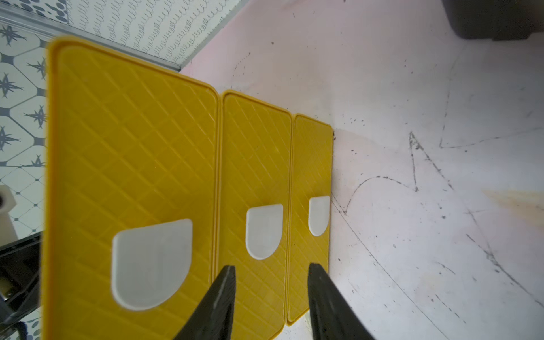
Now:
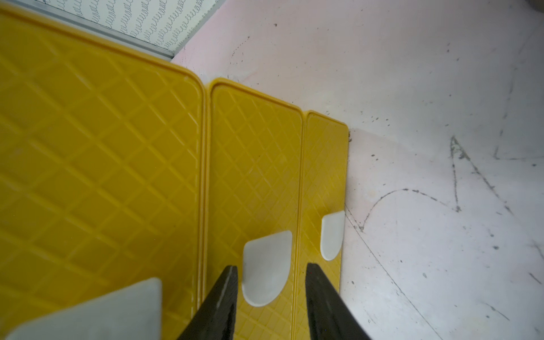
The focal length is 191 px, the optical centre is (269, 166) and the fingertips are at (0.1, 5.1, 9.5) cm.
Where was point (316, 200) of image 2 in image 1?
[304, 185]
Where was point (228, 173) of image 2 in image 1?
[235, 157]
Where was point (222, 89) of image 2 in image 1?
[230, 97]
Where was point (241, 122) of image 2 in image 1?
[244, 121]
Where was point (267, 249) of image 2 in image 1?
[264, 216]
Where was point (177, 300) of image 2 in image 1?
[201, 243]
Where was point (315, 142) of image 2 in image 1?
[302, 138]
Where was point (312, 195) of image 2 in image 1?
[301, 181]
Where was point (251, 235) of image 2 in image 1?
[252, 205]
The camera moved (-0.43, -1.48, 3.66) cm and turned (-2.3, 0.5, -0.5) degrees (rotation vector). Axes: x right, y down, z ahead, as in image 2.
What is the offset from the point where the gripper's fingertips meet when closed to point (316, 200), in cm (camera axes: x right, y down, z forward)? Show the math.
Same point in image 1: (304, 185)
Lens distortion: small
With the camera's turn undone = (304, 185) rotated by (2.3, -0.5, 0.5) degrees = (302, 178)
Parallax in y = 178 - 200 = -22 px
Pixels from centre = 178 - 166 = 12 px
Depth = (focal length * move down - pixels from centre * move ahead) / parallax = (191 * (-1.48) - 12 * 3.66) / (-22) = (-282.68 - 43.92) / (-22) = -326.6 / (-22) = 14.8 cm
Right of the camera ≈ 3.7 cm
Down from the camera ≈ 2.4 cm
Offset = (right, down, depth) - fingertips = (3.7, 2.4, 14.8) - (0.1, 5.1, 9.5) = (3.6, -2.7, 5.3) cm
Between the fingers? no
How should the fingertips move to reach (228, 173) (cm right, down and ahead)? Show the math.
Same point in image 1: (235, 157)
Lens distortion: small
With the camera's turn undone = (235, 157) rotated by (2.3, -0.5, 0.5) degrees = (233, 149)
Parallax in y = 149 - 173 = -24 px
Pixels from centre = 149 - 166 = -17 px
Depth = (focal length * move down - pixels from centre * move ahead) / parallax = (191 * (-1.48) - (-17) * 3.66) / (-24) = (-282.68 - (-62.22)) / (-24) = -220.46 / (-24) = 9.2 cm
Right of the camera = (x - centre x) * depth / focal length = (228 - 269) * 9.2 / 191 = -2.0 cm
Down from the camera = (y - centre y) * depth / focal length = (173 - 166) * 9.2 / 191 = 0.3 cm
Offset = (right, down, depth) - fingertips = (-2.0, 0.3, 9.2) - (0.1, 5.1, 9.5) = (-2.1, -4.8, -0.3) cm
Between the fingers? no
